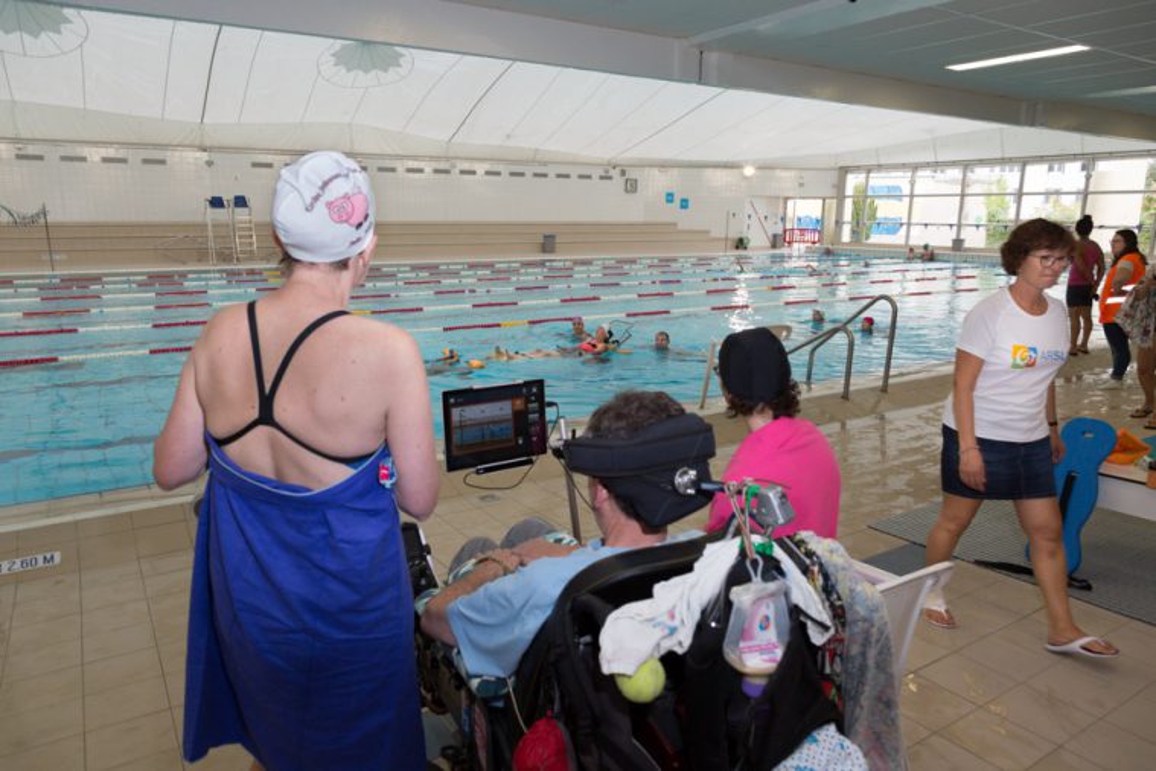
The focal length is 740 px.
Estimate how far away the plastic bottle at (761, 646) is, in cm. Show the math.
Edges: (766, 581), (749, 697)
True size ≈ 17.1 cm
Size in the image = √((766 - 749)² + (697 - 581)²) = 117 px
Distance = focal length · true size / size in the image = 740 · 17.1 / 117 = 108.2 cm
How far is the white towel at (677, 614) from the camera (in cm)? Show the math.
Edges: (599, 653), (738, 556)
True size ≈ 25.6 cm
Size in the image = √((738 - 599)² + (653 - 556)²) = 169 px
Distance = focal length · true size / size in the image = 740 · 25.6 / 169 = 112.1 cm
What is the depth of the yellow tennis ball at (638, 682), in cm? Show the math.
Edges: (620, 693), (665, 671)
True size ≈ 7.5 cm
Size in the image = √((665 - 620)² + (693 - 671)²) = 50 px
Distance = focal length · true size / size in the image = 740 · 7.5 / 50 = 111.0 cm
